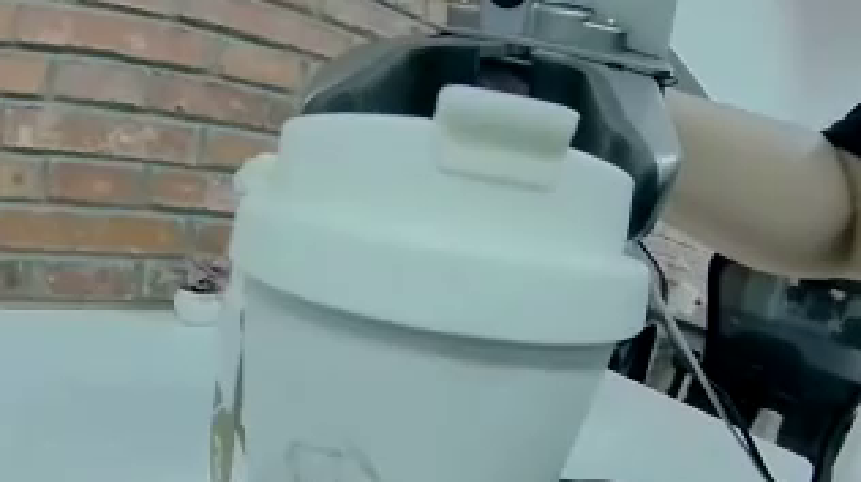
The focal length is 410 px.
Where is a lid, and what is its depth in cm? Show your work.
Pixel: (467, 224)
Edges: (431, 331), (465, 88)
Size in pixels = √((465 - 431)² + (331 - 88)²) = 245 px
Actual size ≈ 3.0 cm
Depth = focal length × actual size / size in pixels = 410 × 3.0 / 245 = 5.0 cm
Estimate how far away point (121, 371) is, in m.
0.33
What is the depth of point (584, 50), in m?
0.14
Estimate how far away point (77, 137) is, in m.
0.39
